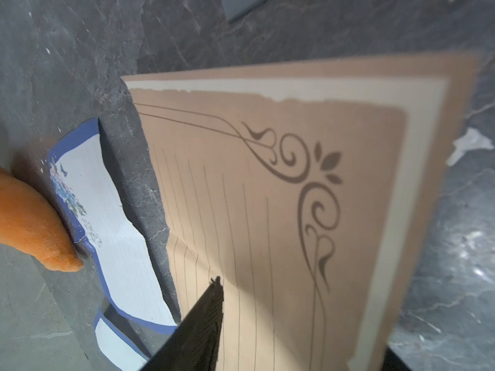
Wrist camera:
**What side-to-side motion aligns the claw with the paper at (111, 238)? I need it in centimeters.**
14.1 cm to the left.

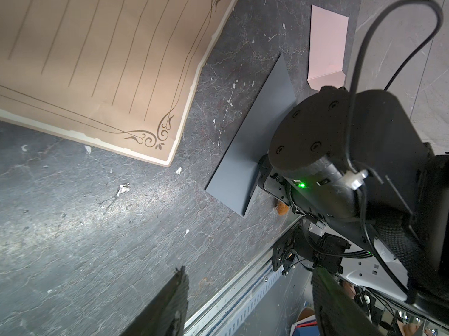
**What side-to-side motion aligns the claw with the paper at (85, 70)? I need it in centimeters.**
10.7 cm to the left.

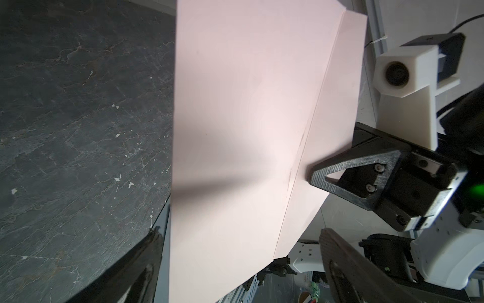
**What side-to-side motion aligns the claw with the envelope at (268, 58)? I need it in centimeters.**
1.3 cm to the right.

